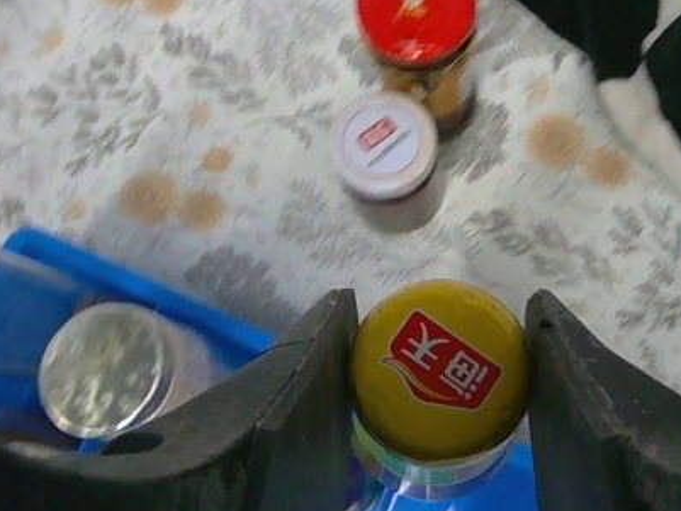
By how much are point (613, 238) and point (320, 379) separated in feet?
1.353

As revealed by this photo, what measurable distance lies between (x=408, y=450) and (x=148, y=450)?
6.1cm

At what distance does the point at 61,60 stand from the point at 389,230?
288mm

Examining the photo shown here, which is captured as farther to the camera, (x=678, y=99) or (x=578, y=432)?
(x=678, y=99)

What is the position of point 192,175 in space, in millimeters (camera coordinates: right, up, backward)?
(-102, 57, -536)

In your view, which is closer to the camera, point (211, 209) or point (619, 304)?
point (619, 304)

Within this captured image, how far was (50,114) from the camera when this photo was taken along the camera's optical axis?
1.866 ft

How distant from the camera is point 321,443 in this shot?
4.00 inches

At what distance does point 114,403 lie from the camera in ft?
1.127

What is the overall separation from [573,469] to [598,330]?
0.401m

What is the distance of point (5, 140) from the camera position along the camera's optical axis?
56.9cm

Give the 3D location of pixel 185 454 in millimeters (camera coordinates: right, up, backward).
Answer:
(-14, -18, -71)

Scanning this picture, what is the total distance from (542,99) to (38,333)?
34.6cm

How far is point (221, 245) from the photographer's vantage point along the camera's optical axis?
1.706 feet

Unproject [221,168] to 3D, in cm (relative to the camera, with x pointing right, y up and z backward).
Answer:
(-8.2, 6.2, -53.4)

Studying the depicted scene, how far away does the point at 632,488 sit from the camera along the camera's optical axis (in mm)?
59

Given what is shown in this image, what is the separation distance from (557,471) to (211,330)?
0.344 m

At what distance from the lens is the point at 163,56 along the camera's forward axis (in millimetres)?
565

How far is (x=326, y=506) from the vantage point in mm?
106

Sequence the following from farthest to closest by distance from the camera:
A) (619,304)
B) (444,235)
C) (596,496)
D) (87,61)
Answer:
1. (87,61)
2. (444,235)
3. (619,304)
4. (596,496)

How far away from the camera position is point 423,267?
491mm

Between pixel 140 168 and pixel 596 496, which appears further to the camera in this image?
pixel 140 168

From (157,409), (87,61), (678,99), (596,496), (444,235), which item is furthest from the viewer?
(87,61)
